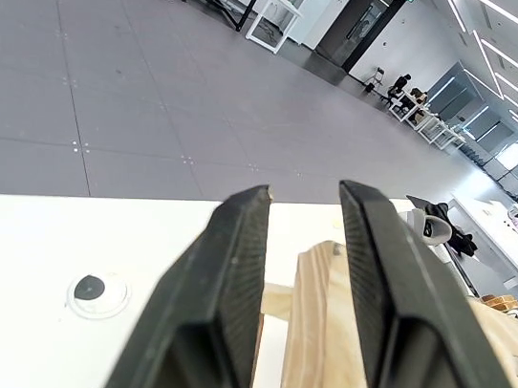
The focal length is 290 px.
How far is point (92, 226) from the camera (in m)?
0.388
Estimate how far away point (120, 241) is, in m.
0.398
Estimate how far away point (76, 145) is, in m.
1.349
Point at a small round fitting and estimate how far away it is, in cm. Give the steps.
Location: (96, 289)
Endpoints: (98, 273), (98, 318)
Span in the image = 318 − 273 = 45 px
Actual span ≈ 5.3 cm
Depth = focal length × actual span ÷ span in the image = 290 × 5.3 ÷ 45 = 34.2 cm
